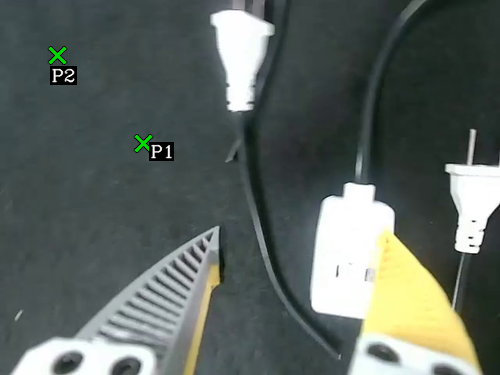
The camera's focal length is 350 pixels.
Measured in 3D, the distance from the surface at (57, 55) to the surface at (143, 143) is 6.2 cm.
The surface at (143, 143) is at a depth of 17.5 cm.
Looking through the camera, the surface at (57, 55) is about 17.7 cm away.
